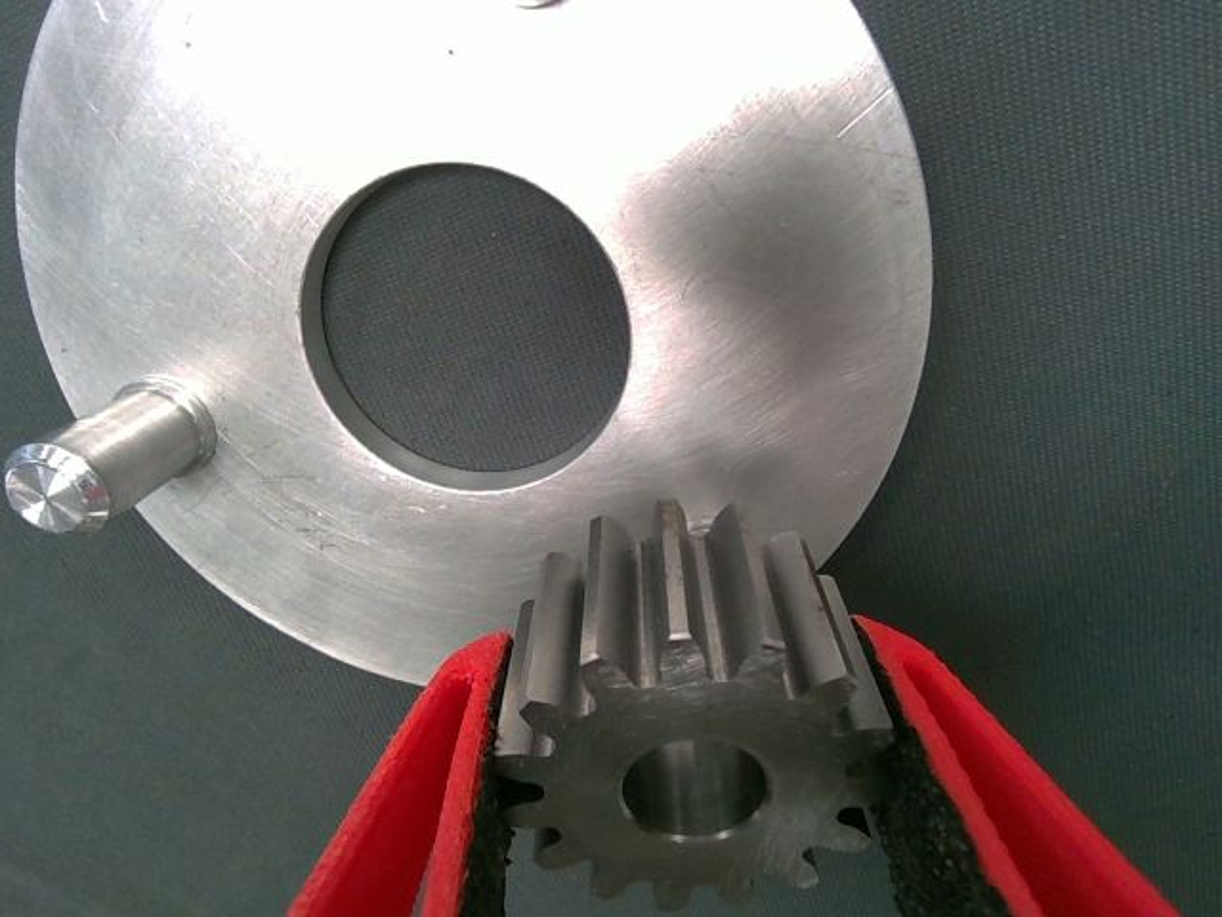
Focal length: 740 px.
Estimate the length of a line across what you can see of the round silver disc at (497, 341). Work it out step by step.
Actual size ≈ 13.4 cm
Endpoints: (44, 341), (925, 341)
Apparent size = 925 - 44 = 881 px
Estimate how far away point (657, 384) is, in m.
0.11
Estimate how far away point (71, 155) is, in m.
0.10
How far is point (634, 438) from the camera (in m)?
0.12
